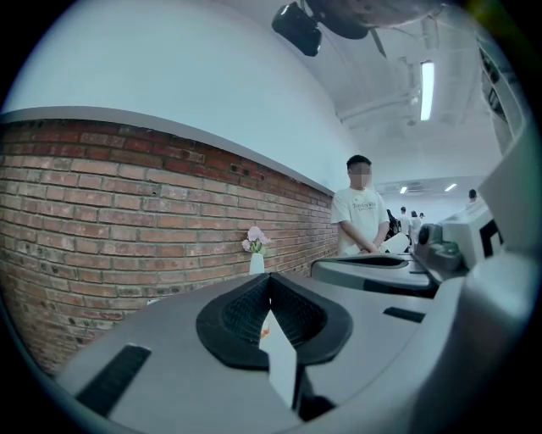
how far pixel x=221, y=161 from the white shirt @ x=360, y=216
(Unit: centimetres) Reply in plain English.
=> It's about 102.7 centimeters.
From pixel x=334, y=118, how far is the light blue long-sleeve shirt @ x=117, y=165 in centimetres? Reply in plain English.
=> I don't see a light blue long-sleeve shirt.
